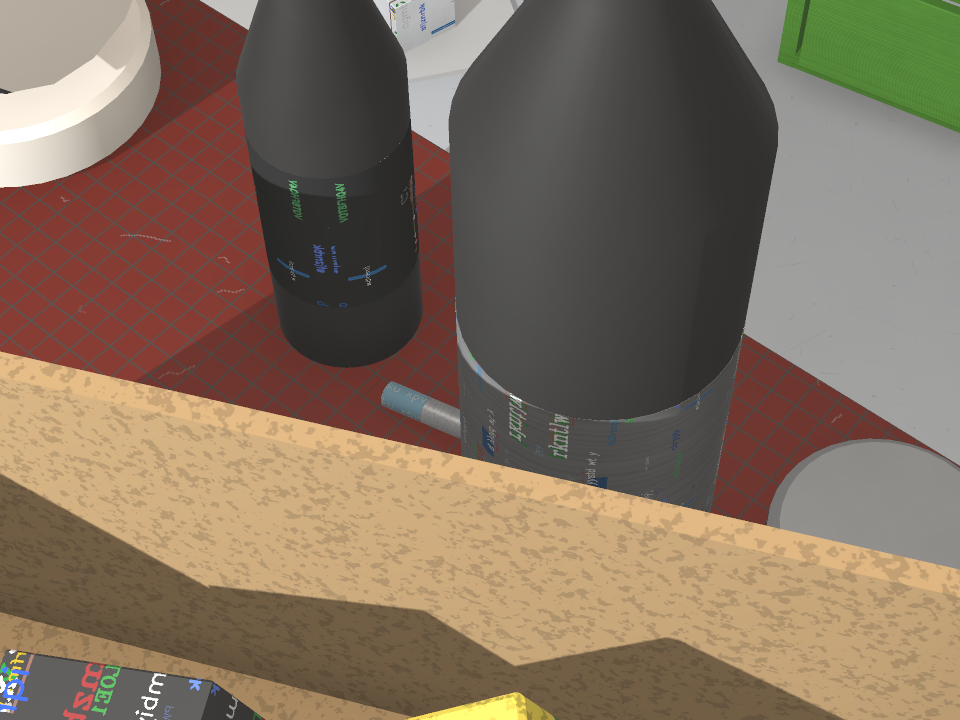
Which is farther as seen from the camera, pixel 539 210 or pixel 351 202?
pixel 351 202

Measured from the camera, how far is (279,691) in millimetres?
620

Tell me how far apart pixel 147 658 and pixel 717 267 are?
0.28m

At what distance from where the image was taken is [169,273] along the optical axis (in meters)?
0.73

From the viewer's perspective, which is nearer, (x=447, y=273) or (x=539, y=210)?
(x=539, y=210)

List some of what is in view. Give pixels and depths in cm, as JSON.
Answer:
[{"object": "battery", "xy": [422, 408], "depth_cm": 68.1}]

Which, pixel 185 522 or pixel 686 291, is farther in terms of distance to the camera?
pixel 185 522

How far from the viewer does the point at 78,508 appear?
1.809ft

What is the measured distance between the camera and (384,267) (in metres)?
0.66

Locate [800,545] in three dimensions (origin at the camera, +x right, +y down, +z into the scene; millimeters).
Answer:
(85, 49, 461)

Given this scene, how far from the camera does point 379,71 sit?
0.59 m

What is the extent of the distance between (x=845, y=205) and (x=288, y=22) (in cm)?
111.8

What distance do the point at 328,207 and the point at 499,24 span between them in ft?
3.82

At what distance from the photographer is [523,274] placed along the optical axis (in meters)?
0.46

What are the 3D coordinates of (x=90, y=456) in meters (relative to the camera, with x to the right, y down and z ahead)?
(-0.116, 0.029, 0.521)

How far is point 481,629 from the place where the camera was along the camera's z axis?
21.37 inches

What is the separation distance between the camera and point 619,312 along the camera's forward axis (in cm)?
46.1

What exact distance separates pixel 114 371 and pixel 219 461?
21.8 cm
